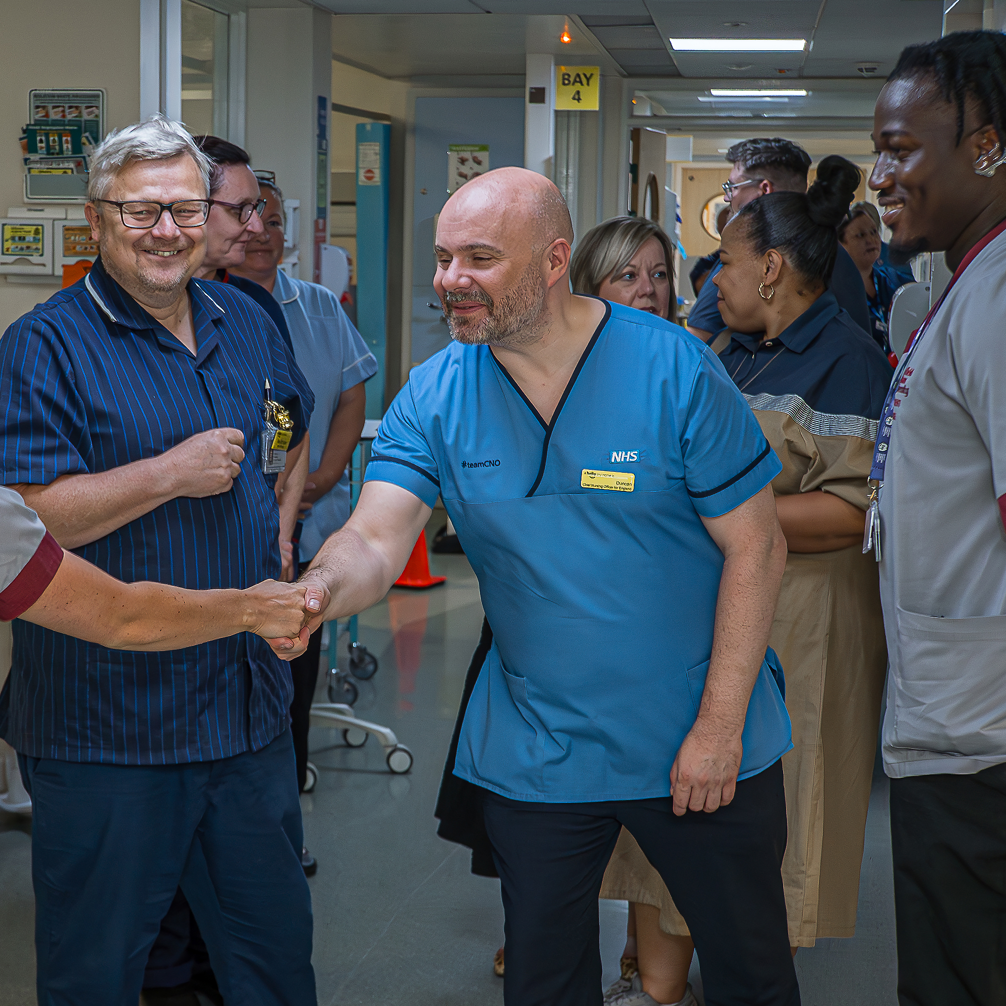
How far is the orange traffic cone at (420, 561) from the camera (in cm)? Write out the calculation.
Edges: (425, 530), (424, 588)
Real span: about 32.7 cm
Span in the image = sqrt((425 - 424)^2 + (588 - 530)^2) = 58 px
Focal length: about 1270 px
Distance from the camera = focal length * real span / span in the image = 1270 * 32.7 / 58 = 716.0 cm
